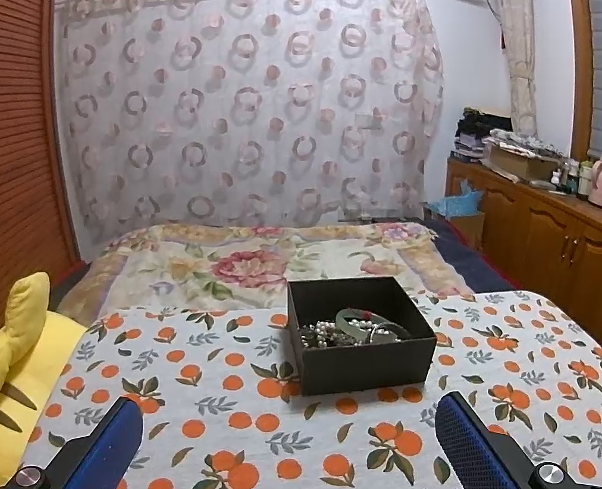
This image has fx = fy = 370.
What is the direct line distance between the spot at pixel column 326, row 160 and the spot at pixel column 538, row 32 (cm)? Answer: Approx. 167.4 centimetres
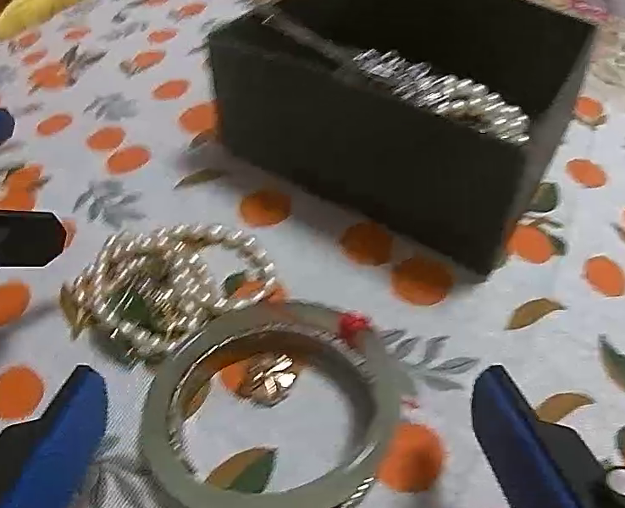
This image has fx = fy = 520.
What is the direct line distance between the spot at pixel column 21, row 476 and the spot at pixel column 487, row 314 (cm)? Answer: Approx. 14.4 centimetres
